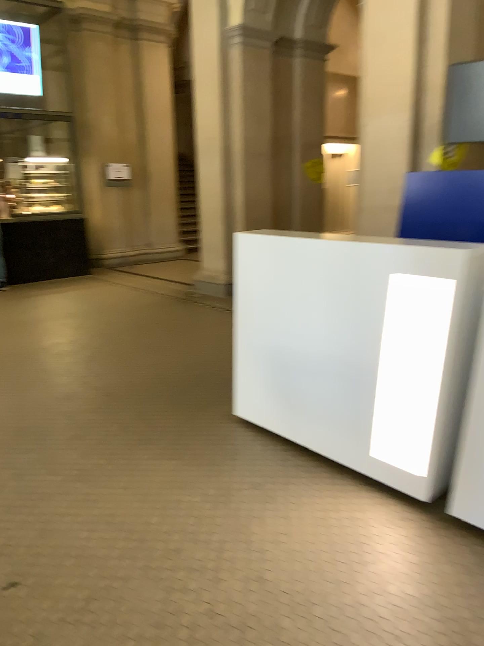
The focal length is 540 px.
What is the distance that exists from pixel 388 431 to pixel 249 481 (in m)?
0.71

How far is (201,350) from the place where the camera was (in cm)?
470

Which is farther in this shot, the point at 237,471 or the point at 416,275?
the point at 237,471

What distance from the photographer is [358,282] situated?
239 cm

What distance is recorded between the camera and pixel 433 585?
1.94m

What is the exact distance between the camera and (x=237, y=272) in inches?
117

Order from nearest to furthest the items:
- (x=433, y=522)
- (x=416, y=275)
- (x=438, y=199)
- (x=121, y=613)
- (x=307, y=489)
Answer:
(x=121, y=613)
(x=416, y=275)
(x=433, y=522)
(x=307, y=489)
(x=438, y=199)

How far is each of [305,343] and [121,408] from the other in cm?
145

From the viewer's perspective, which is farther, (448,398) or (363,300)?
(363,300)

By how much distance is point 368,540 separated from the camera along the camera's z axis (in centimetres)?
219

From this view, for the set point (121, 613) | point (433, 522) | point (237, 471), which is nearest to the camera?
point (121, 613)

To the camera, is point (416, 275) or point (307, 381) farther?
point (307, 381)

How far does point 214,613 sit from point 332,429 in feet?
3.75

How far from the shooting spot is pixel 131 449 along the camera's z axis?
298 centimetres

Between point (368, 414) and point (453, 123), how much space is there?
7.95 feet

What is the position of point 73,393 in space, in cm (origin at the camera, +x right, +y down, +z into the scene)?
(-120, 51, 380)

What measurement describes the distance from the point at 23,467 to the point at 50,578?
3.05ft

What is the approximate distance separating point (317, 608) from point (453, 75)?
3571 millimetres

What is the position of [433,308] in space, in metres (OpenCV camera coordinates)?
(0.76, -0.05, 2.15)

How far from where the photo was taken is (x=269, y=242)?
275cm

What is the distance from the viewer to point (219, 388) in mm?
3838

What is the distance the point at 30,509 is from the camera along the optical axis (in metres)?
2.44

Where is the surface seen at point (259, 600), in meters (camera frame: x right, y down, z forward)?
(0.06, 0.98, 1.89)
